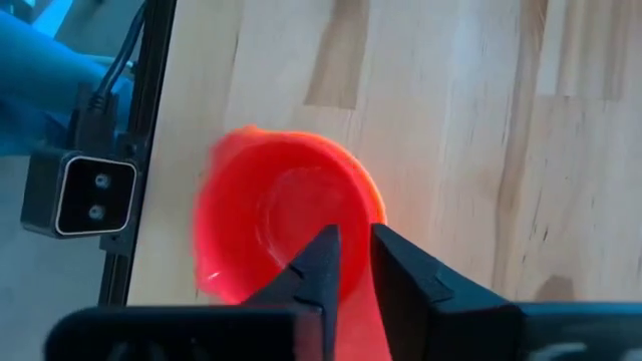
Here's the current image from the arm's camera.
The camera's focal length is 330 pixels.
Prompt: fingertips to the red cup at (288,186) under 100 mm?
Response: yes

